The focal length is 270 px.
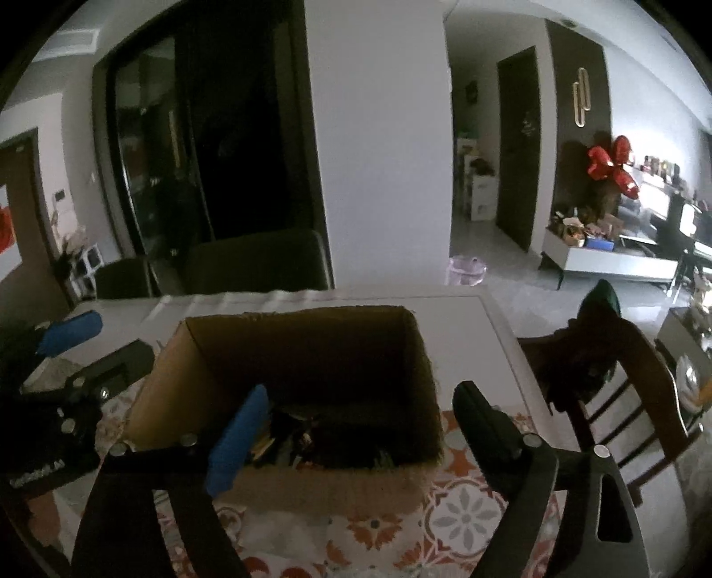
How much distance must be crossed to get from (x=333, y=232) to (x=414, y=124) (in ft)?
2.081

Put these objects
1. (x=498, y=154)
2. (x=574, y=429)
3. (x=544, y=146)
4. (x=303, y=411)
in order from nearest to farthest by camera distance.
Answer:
(x=303, y=411) → (x=574, y=429) → (x=544, y=146) → (x=498, y=154)

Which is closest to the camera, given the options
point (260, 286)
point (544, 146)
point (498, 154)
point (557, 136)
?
point (260, 286)

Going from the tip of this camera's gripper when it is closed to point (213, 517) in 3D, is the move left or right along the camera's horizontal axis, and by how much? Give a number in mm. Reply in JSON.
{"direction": "left", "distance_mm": 36}

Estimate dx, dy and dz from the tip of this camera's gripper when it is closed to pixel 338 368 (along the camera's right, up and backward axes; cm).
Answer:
(-2.3, -2.8, -14.7)

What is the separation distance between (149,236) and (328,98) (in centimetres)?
147.2

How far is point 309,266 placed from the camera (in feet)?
1.917

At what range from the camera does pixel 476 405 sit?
0.090 meters

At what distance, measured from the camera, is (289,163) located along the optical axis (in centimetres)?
120.7

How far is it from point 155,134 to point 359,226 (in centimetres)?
138.8

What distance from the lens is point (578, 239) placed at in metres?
1.464

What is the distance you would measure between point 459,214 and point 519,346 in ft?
11.024

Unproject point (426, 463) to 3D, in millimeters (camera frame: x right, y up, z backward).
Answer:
(34, -82, -124)

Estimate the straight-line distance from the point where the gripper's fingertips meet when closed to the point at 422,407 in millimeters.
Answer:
76

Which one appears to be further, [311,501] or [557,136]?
[557,136]

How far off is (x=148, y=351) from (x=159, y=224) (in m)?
1.860

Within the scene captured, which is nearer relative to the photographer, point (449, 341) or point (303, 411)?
point (303, 411)

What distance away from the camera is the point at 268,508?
206 millimetres

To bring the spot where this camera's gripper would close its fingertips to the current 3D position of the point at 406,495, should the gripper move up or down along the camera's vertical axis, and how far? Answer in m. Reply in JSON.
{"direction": "down", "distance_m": 0.090}

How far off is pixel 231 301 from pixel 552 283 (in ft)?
7.375

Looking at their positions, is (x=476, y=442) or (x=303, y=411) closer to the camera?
(x=476, y=442)

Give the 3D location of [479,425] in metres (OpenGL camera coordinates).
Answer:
(0.042, -0.042, -0.085)

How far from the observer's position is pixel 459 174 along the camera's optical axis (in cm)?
313.6

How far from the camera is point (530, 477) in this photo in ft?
0.170

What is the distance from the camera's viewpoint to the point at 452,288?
0.529m

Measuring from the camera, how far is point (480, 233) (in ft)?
9.091

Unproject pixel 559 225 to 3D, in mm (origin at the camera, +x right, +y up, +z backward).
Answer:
(1535, 622, -1643)
